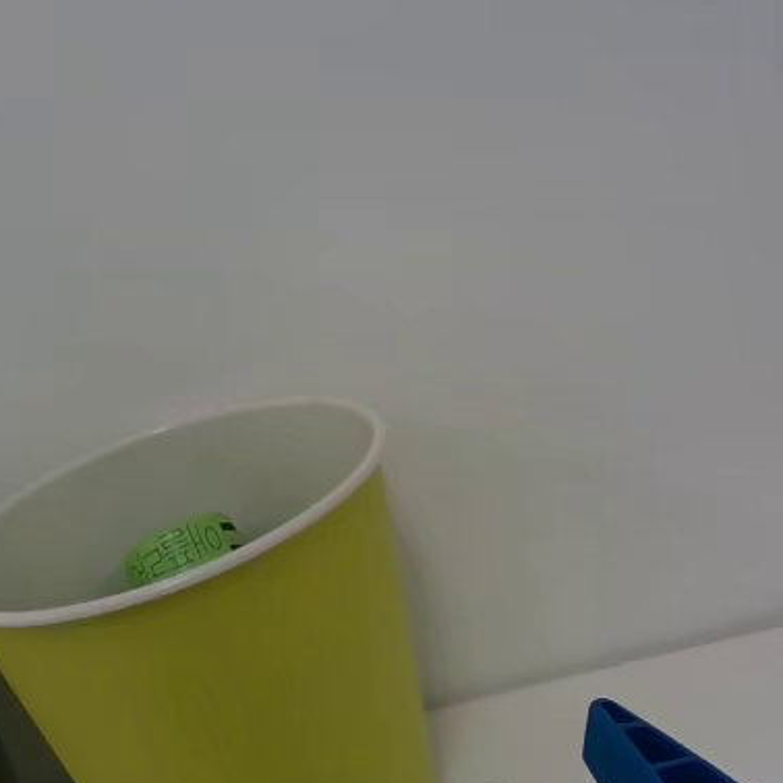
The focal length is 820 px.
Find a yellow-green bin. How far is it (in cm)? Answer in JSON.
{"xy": [270, 755], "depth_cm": 32.2}
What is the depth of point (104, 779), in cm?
33.6
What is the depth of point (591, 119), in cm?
38.7
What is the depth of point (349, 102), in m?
0.387
